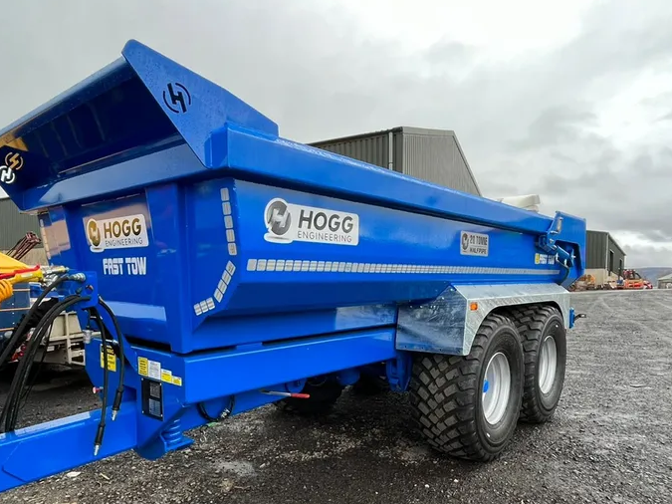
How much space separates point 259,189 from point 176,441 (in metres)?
1.18

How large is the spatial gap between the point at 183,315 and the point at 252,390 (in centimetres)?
61

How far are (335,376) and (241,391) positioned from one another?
133 centimetres

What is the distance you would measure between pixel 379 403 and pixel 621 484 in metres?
2.12

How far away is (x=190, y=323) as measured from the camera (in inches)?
83.8

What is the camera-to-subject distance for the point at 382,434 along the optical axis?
13.4 ft

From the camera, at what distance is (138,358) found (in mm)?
2226

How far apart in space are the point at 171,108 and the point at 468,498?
2.66 m

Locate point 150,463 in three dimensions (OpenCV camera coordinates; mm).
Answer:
(-1272, 1447, 3407)

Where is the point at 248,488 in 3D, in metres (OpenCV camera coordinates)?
(-0.55, 1.46, 3.09)

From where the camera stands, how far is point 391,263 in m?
2.85

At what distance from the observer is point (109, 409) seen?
6.91 feet

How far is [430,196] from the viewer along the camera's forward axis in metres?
3.05

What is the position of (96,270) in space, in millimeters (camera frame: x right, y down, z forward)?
(-1219, 97, 2612)

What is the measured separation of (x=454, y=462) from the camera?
11.7 ft

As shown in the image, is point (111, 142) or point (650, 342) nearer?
point (111, 142)

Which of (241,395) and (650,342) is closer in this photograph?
(241,395)

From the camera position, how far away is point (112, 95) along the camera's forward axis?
2032mm

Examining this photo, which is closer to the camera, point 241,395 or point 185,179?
point 185,179

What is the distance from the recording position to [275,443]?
3.89 meters

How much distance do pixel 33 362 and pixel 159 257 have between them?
2.08 ft

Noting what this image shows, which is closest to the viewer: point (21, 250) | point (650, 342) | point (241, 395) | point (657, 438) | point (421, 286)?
point (241, 395)

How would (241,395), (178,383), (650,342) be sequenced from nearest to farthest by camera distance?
(178,383), (241,395), (650,342)
